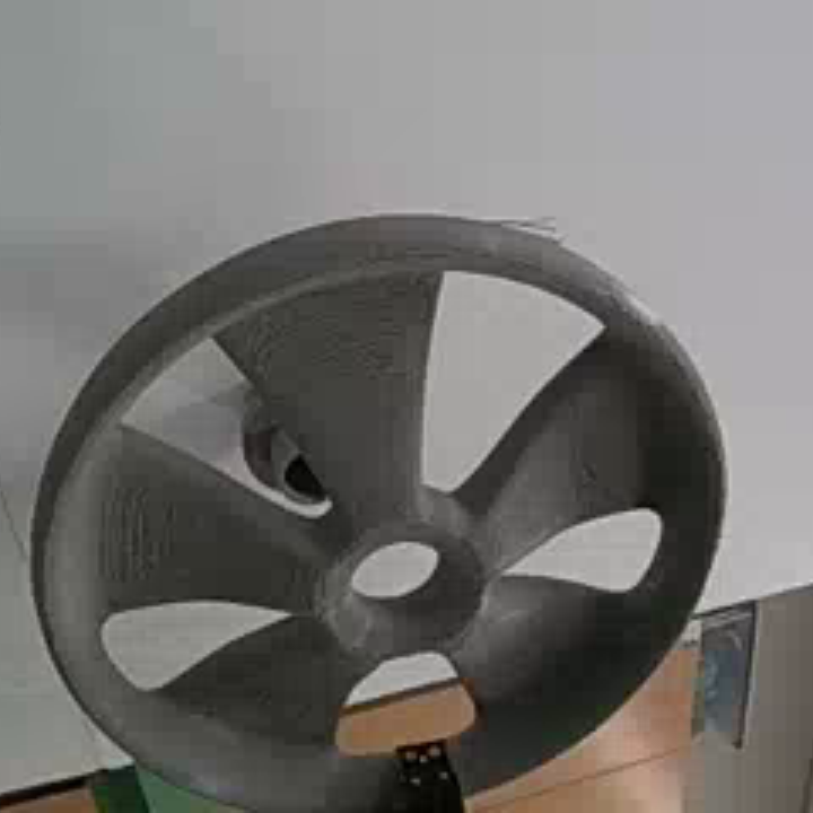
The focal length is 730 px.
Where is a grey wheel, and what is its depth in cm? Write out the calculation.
Location: (157, 533)
Edge pixels: (35, 514), (719, 514)
Apparent size = 719 - 35 = 684 px
Physical size ≈ 27.9 cm
Distance from the camera = focal length × physical size / apparent size = 730 × 27.9 / 684 = 29.8 cm
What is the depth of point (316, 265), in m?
0.238
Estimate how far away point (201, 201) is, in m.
0.443
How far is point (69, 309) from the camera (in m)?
0.451
